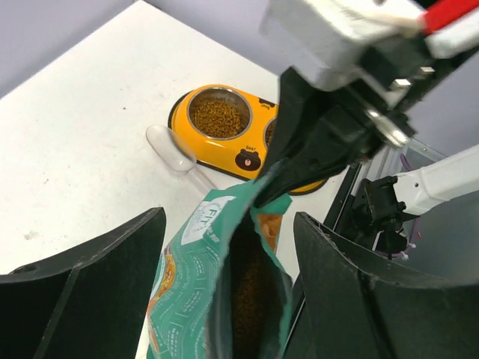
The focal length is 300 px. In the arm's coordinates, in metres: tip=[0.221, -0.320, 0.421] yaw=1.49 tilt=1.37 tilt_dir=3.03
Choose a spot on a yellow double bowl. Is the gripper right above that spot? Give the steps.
Yellow double bowl: at (238, 155)
Going straight down, the gripper lands at: (195, 299)
Gap right in the image ≈ 0.062 m
Gap up in the image ≈ 0.269 m
Image right, in the arm's axes = (cos(yaw), sin(yaw)) = (cos(1.49), sin(1.49)) = (0.081, 0.997)
Image up, in the arm's axes = (-sin(yaw), cos(yaw)) = (-0.997, 0.081)
Move = gap right × image right + gap up × image up = 0.062 × (0.081, 0.997) + 0.269 × (-0.997, 0.081) = (-0.263, 0.084) m
New position = tip + move = (0.221, -0.320) + (-0.263, 0.084) = (-0.042, -0.236) m
Length of the move = √((-0.263)² + 0.084²) = 0.276 m
Lined up (within 0.02 m)? 0.276 ≥ 0.02, so no
